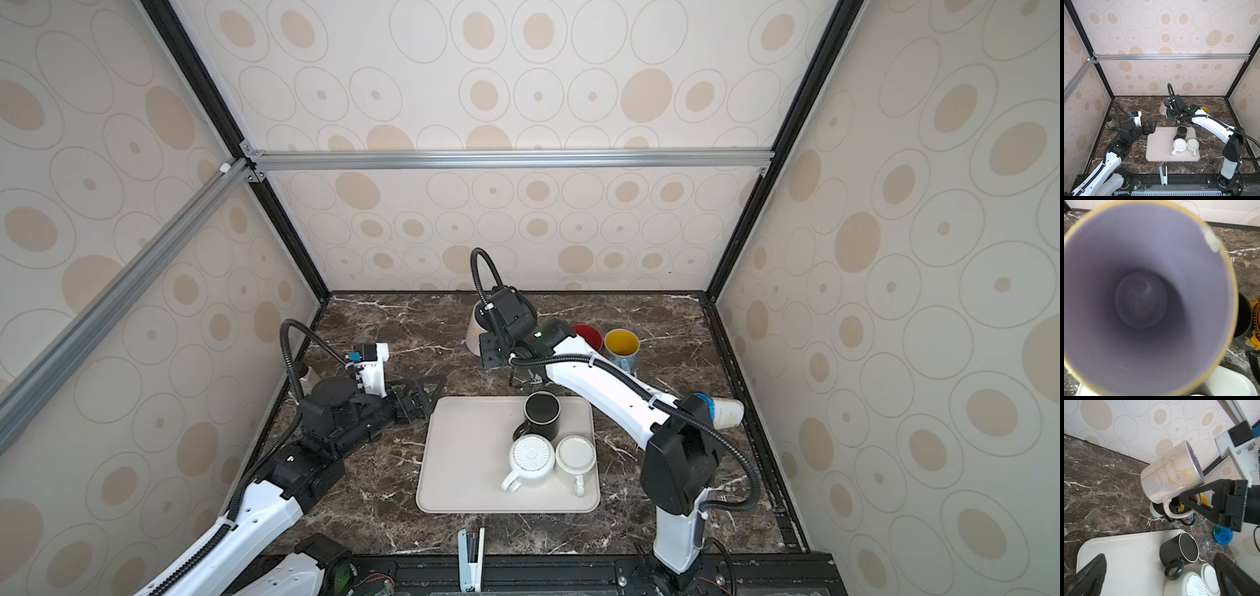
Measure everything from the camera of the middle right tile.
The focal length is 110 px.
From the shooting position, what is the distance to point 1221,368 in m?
0.274

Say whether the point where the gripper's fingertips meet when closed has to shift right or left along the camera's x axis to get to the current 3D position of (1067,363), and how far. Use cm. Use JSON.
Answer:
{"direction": "left", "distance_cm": 2.2}

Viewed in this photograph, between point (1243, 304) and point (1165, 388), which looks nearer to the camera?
point (1165, 388)

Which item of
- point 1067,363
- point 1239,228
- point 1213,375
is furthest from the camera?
point 1239,228

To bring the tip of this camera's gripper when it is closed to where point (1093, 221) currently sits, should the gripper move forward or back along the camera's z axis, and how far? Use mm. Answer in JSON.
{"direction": "back", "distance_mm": 49}

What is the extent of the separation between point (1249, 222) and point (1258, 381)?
0.406m

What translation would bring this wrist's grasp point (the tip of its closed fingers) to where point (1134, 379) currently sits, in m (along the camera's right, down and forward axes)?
(0.002, -0.010, -0.039)

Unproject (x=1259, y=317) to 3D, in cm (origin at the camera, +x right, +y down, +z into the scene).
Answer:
(14.8, 2.8, 19.7)

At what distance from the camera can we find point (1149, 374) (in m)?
0.060

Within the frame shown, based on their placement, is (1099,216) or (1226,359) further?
(1226,359)

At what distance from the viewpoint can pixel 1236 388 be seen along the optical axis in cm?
26.6

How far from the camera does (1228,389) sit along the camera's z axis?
26.6 cm

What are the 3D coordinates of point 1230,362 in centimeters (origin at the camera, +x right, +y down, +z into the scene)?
(15.4, 13.9, 28.2)

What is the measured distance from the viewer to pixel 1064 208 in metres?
0.435

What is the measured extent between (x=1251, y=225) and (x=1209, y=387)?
17.83 inches

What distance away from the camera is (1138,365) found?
67mm

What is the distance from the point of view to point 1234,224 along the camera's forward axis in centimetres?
38.7

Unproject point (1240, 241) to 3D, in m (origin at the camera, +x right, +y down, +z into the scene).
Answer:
(0.223, -0.153, 0.358)

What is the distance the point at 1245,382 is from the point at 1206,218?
442 mm

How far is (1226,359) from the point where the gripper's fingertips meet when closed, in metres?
0.263

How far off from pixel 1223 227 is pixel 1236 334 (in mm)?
320

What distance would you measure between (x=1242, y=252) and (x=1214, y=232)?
0.310 ft

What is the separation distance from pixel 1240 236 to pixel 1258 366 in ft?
1.043

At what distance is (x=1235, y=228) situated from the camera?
1.217 feet

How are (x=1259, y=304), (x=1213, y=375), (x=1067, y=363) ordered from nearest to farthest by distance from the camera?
(x=1067, y=363)
(x=1259, y=304)
(x=1213, y=375)

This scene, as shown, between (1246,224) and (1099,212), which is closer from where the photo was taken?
(1099,212)

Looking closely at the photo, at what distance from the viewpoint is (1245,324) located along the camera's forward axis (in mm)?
209
